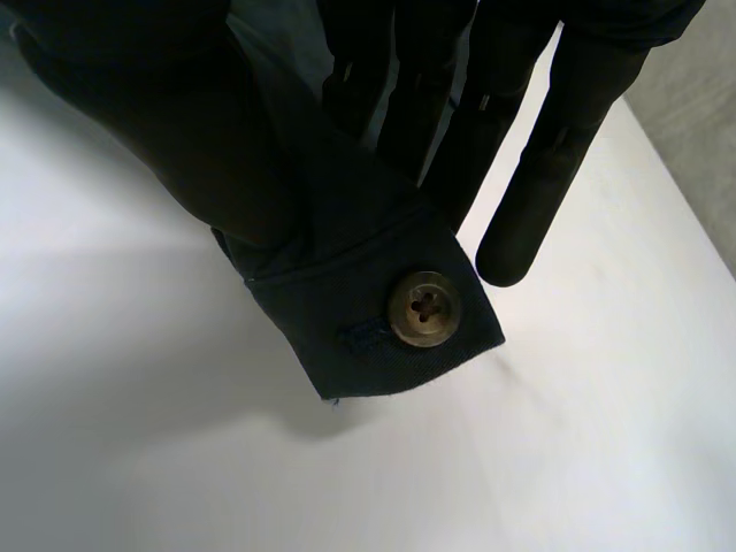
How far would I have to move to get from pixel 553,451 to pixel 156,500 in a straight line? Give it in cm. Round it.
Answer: Approx. 19 cm.
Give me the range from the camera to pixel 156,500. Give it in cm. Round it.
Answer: Approx. 13 cm.
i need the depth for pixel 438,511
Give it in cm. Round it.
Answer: Approx. 18 cm.
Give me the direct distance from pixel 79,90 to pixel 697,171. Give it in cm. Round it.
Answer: Approx. 71 cm.
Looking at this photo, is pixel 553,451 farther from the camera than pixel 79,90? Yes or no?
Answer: Yes.
